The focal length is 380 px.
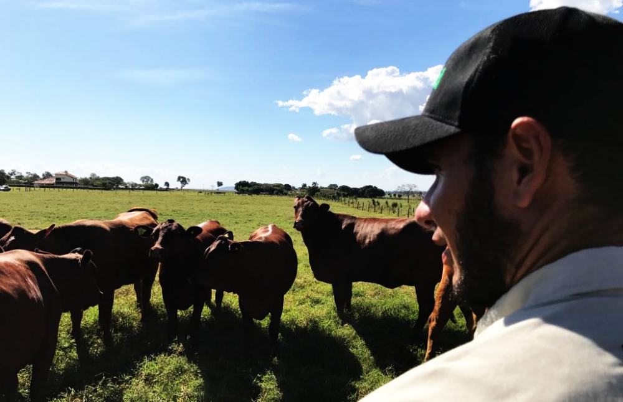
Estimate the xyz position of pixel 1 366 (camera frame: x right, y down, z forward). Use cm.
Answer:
(-282, 151, 347)

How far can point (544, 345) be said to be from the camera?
0.62m

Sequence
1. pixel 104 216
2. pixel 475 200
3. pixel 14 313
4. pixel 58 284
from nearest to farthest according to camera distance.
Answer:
1. pixel 475 200
2. pixel 14 313
3. pixel 58 284
4. pixel 104 216

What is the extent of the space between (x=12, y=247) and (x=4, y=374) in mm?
2775

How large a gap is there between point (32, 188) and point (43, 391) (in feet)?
265

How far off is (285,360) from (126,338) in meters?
2.70

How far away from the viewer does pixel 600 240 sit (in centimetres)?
83

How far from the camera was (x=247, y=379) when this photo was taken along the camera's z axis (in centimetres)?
506

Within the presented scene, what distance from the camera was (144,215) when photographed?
884 centimetres

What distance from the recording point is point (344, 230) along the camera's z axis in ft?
25.8

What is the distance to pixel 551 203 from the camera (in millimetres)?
868

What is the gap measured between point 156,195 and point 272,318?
2241 inches

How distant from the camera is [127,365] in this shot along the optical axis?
213 inches

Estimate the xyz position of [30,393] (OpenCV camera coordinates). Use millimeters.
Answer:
(-3200, 2194, 4340)

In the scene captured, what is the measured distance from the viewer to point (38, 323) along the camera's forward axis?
12.8 ft

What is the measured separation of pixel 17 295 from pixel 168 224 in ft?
8.70

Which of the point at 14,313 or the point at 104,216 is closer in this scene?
the point at 14,313

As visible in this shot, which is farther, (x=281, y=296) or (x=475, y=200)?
(x=281, y=296)

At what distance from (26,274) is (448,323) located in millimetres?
6396

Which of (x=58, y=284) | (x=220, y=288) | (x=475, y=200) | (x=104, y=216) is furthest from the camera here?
(x=104, y=216)

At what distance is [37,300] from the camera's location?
394 cm

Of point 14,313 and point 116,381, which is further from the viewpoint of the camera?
point 116,381

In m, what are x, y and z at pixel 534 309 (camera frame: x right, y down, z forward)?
(0.41, 0.20, 0.70)
